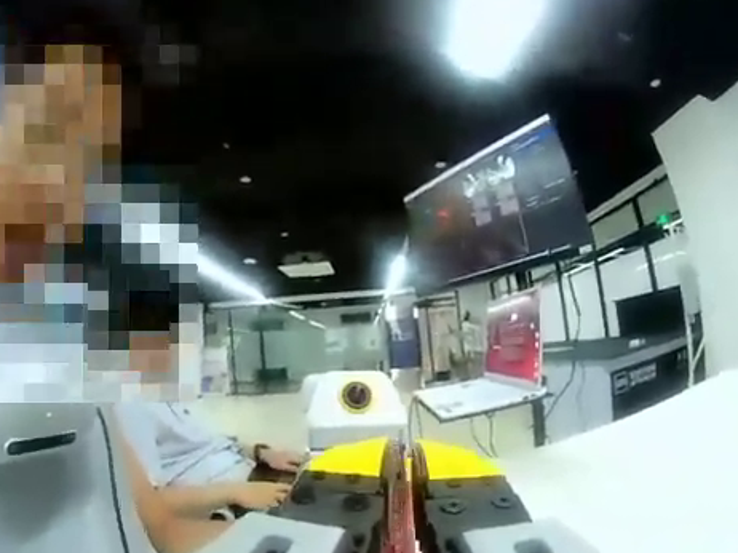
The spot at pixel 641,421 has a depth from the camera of 0.57 metres.
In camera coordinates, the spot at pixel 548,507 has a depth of 0.36 metres.
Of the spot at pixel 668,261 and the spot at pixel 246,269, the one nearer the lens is the spot at pixel 668,261.
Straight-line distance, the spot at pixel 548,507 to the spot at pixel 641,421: 0.45 metres.
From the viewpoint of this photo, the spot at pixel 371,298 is 5.13 metres away.
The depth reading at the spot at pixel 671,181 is 1.90 metres.
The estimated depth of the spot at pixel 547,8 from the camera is 1.24 metres.
